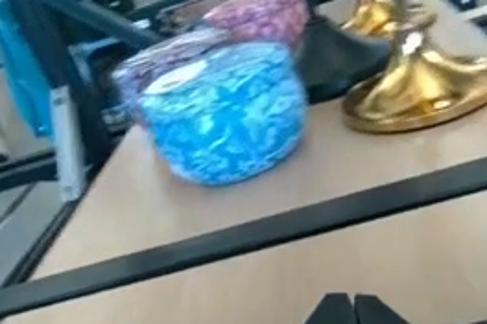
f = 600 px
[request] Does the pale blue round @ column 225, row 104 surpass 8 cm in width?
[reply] No.
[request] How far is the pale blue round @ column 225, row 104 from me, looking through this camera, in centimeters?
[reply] 21.1
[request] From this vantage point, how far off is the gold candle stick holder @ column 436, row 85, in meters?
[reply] 0.230
